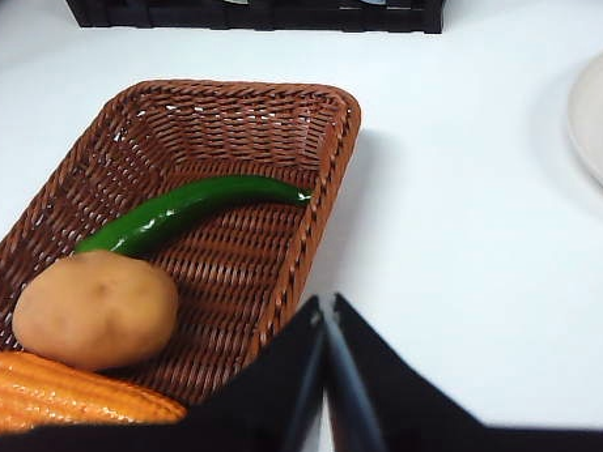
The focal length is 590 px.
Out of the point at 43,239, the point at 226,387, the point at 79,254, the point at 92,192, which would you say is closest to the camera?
the point at 226,387

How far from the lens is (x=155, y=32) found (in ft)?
2.145

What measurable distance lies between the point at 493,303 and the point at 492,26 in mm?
304

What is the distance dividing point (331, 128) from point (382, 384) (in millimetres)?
323

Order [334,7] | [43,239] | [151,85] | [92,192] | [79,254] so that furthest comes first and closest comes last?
[334,7] → [151,85] → [92,192] → [43,239] → [79,254]

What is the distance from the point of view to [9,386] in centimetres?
31.6

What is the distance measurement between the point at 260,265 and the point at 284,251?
2.0 cm

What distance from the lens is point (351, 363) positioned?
0.320 ft

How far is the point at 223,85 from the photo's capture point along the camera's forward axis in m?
0.443

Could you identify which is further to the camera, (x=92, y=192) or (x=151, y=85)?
(x=151, y=85)

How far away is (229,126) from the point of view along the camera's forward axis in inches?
17.85

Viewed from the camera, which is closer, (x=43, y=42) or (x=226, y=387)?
(x=226, y=387)

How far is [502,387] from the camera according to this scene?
0.323 meters

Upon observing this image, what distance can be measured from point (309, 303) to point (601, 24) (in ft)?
1.655

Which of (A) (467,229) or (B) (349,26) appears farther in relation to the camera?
(B) (349,26)

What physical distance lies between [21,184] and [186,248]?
7.79 inches

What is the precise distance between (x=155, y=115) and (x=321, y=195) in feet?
0.605

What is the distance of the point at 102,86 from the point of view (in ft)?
1.965

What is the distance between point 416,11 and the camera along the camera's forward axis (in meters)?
0.543

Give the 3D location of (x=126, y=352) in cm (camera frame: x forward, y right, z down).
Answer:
(32.6, -9.4, 6.8)

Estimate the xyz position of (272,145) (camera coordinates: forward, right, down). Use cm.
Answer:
(44.9, -2.2, -6.2)

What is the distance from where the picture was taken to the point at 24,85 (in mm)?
630

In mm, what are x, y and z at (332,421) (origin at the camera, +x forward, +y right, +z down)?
(119, 6, 39)
